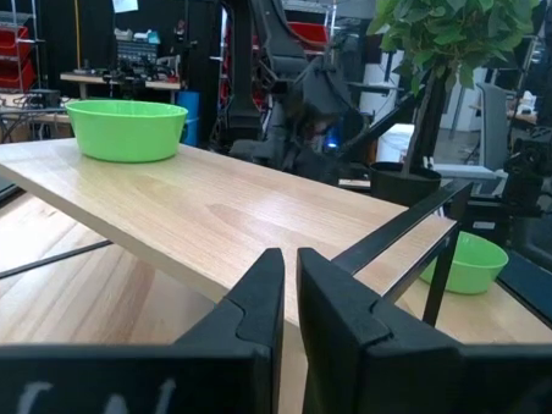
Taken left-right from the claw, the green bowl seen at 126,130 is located 5.1 inches left.
